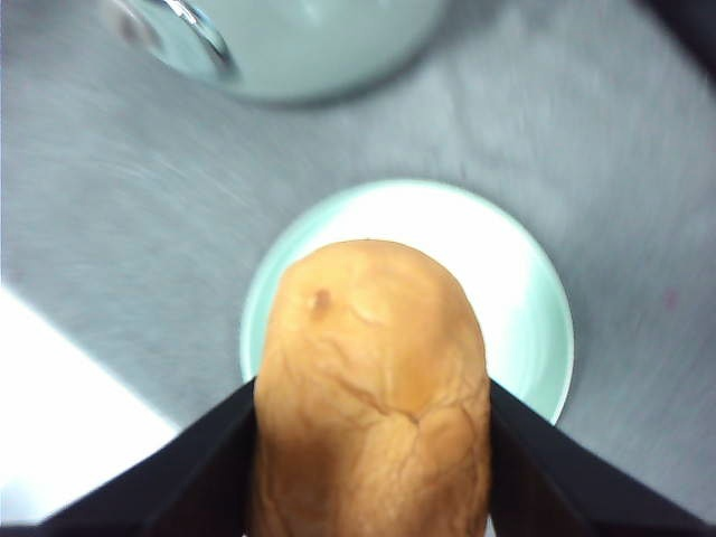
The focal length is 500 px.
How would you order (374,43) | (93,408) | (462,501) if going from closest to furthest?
(462,501) → (374,43) → (93,408)

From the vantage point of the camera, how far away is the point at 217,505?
0.085m

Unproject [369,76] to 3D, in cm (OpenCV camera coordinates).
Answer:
(0.1, -13.1, 34.9)

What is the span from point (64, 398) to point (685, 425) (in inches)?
15.64

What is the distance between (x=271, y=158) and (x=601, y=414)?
0.280m

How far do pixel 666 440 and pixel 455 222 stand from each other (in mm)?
183

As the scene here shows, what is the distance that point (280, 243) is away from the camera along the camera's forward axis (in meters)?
0.353

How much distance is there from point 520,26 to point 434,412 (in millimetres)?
371

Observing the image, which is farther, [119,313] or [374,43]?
[119,313]

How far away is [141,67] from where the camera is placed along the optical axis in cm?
39.8

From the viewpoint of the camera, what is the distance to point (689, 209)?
33.9 centimetres

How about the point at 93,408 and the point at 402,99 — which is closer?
the point at 93,408

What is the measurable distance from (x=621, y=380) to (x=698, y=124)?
187 millimetres

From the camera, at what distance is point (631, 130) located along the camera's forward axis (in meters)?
0.355

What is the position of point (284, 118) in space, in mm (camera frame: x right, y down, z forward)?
(-62, -111, 378)

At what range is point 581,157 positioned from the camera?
35.3 centimetres

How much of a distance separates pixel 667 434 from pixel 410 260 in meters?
0.282

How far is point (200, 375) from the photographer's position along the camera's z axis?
337 millimetres

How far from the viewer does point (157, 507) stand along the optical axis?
0.070 meters

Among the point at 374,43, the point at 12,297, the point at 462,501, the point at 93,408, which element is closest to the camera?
the point at 462,501

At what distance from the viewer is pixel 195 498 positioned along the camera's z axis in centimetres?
7.7

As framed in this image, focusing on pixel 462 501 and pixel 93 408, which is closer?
pixel 462 501

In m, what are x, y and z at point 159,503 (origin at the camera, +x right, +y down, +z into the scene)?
(-0.029, 0.033, 0.070)
